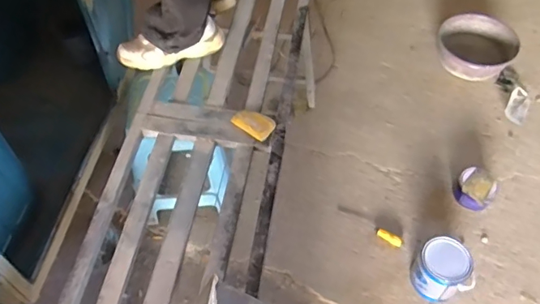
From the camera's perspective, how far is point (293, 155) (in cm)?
198.9

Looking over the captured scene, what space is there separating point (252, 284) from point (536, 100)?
6.022 ft

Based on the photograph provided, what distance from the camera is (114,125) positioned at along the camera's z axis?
150.2cm

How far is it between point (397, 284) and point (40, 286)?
1.155 meters

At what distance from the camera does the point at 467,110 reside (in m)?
2.132

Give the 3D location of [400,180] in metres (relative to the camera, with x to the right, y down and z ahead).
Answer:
(0.526, 0.114, 1.943)

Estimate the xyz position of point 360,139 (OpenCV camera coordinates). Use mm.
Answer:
(375, -54, 1996)

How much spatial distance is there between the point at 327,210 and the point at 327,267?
22.3 cm

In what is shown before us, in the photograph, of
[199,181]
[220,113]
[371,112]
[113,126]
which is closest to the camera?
[199,181]

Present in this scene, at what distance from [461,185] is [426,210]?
0.165 m

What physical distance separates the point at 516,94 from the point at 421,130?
1.712ft

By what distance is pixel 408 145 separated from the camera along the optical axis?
200.5 cm

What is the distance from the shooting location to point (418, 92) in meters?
2.168

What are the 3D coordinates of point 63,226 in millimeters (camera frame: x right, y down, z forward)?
(-574, 208, 1293)

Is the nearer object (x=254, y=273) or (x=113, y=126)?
(x=254, y=273)

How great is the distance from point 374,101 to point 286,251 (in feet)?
2.615

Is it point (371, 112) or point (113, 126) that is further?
point (371, 112)

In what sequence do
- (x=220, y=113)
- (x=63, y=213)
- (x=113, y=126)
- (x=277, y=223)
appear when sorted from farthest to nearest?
(x=277, y=223) → (x=113, y=126) → (x=63, y=213) → (x=220, y=113)

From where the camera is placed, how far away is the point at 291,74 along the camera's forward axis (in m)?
1.271

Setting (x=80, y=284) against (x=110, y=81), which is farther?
(x=110, y=81)

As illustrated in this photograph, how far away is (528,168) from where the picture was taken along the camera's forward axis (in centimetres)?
193.3

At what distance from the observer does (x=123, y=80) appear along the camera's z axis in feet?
5.358

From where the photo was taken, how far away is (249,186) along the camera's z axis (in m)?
1.695
